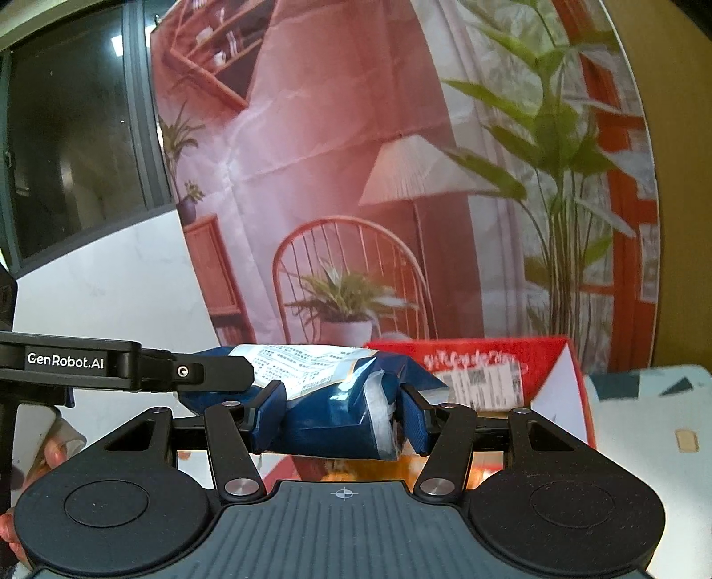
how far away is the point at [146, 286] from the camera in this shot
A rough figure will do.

110 centimetres

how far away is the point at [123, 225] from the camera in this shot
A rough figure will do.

104 centimetres

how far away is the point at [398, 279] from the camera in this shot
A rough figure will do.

70 centimetres

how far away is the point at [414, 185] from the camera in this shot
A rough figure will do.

60 centimetres

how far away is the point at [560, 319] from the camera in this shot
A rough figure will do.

55 centimetres

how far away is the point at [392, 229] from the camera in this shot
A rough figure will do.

66 centimetres

